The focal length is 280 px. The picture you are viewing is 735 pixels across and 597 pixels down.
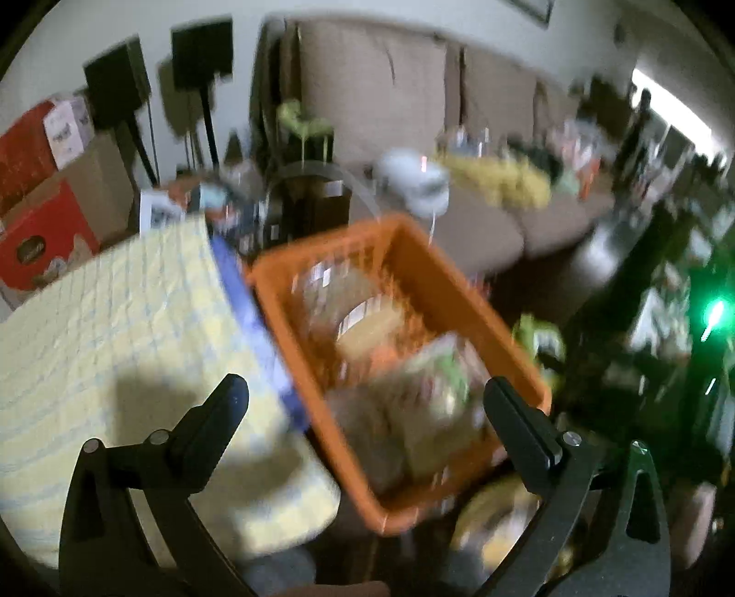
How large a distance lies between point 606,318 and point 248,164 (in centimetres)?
175.1

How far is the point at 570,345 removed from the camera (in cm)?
97.1

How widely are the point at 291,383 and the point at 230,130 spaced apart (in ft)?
3.320

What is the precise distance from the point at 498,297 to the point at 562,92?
1.350 m

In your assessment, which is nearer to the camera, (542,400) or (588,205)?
(542,400)

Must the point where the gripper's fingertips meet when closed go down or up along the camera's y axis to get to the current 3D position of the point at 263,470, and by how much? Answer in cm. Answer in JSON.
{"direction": "down", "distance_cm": 9.6}

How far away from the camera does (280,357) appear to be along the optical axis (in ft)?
0.878

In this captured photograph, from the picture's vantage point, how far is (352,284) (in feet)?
1.132

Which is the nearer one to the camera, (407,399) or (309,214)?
(407,399)

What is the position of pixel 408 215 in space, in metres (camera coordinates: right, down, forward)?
(0.104, -0.195, 0.665)

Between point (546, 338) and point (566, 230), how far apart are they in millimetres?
433

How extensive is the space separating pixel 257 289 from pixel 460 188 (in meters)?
0.704

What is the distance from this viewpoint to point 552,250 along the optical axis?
87.0 cm

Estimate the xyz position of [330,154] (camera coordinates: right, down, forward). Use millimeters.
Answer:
(-60, -242, 444)

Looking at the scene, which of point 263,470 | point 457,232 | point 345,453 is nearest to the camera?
point 263,470

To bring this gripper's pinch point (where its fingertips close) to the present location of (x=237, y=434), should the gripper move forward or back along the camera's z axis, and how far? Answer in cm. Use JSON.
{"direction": "forward", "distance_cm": 5.3}

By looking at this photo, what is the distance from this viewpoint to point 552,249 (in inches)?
34.26

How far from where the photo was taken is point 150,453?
53 mm

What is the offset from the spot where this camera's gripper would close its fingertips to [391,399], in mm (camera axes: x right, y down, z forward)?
(29, 79, 165)

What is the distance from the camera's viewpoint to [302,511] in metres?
0.163

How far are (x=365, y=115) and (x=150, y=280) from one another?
707 mm

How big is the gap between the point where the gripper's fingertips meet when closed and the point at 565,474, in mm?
98

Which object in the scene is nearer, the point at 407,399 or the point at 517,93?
the point at 407,399

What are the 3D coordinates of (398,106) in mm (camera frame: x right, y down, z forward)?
(103, -584, 732)

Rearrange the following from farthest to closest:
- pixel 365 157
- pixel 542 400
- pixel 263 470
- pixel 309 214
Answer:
pixel 365 157 → pixel 309 214 → pixel 542 400 → pixel 263 470

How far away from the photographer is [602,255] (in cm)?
147.2

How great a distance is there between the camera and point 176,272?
10.72 inches
